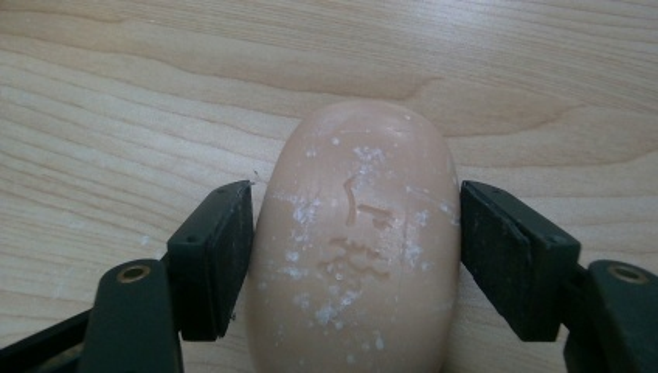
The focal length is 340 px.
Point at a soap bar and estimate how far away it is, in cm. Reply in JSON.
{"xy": [354, 263], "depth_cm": 7.2}
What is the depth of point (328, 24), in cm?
14.1
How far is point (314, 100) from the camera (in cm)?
13.0
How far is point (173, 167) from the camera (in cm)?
12.4
